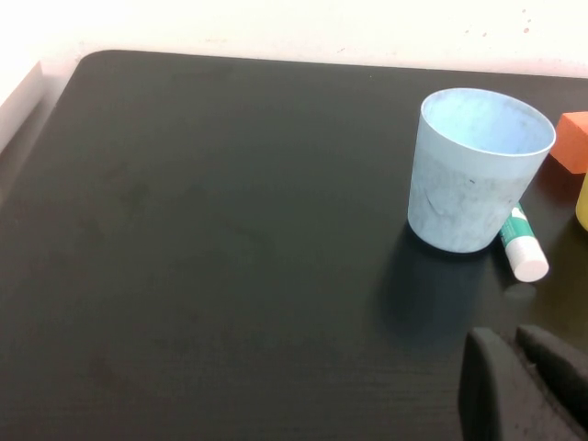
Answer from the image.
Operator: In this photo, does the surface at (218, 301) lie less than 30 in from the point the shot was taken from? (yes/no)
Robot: yes
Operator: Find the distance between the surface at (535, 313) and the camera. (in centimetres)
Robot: 34.1 cm
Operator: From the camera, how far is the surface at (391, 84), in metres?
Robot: 0.589 m
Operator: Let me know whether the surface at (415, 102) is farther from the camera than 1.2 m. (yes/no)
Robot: no
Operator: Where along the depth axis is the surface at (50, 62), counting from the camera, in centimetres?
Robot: 60.5 cm
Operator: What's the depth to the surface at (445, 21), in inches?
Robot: 24.0 in
